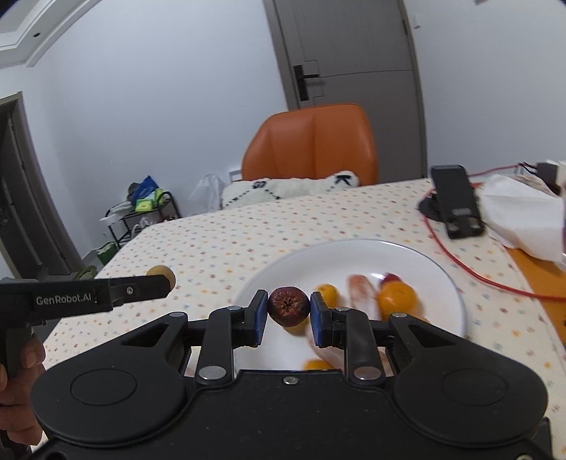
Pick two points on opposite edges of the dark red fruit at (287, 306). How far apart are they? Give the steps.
Physical size ≈ 2.0 cm
Edge pixels: (274, 320), (302, 291)
Size in pixels = √((302 - 274)² + (320 - 291)²) = 40 px
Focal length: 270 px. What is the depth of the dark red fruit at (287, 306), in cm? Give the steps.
Depth = focal length × physical size / size in pixels = 270 × 2.0 / 40 = 13.5 cm
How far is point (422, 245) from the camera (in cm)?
32.1
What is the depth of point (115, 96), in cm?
151.0
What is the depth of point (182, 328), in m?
0.082
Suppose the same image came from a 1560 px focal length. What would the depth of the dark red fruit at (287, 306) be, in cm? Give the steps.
Depth = focal length × physical size / size in pixels = 1560 × 2.0 / 40 = 78.0 cm
